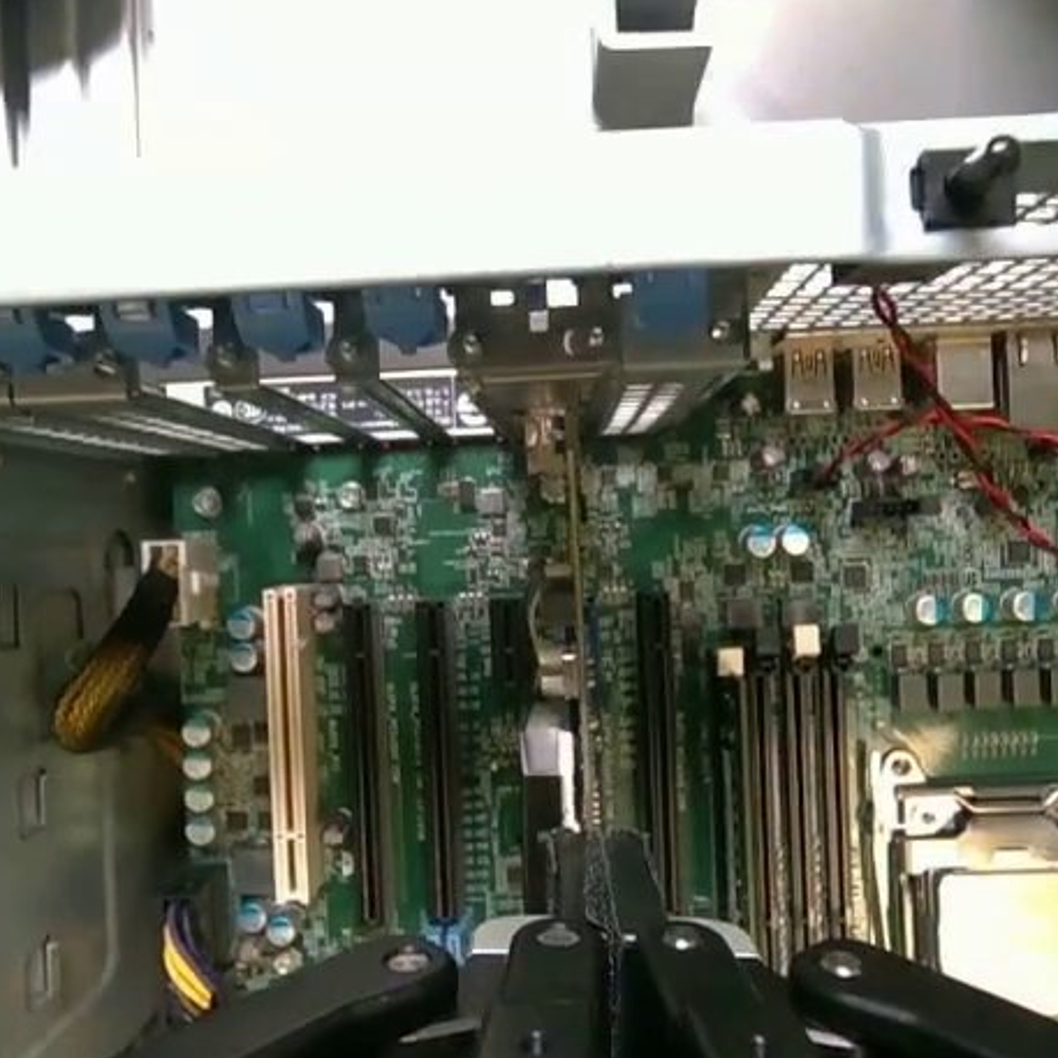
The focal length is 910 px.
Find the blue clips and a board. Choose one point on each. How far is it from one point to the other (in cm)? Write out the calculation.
Blue clips: at (274, 322), depth: about 14.0 cm
Board: at (829, 554), depth: about 25.6 cm
Difference across the image: about 13.0 cm
Depth difference = 25.6 - 14.0 = 11.6 cm
Straight-line distance = sqrt(difference across the image^2 + depth difference^2) = sqrt(13.0^2 + 11.6^2) = 17.4 cm
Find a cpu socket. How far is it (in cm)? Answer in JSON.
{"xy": [1017, 878], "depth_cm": 24.7}
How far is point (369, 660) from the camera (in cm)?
24.9
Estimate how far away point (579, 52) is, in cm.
27.8
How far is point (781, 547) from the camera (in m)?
0.257
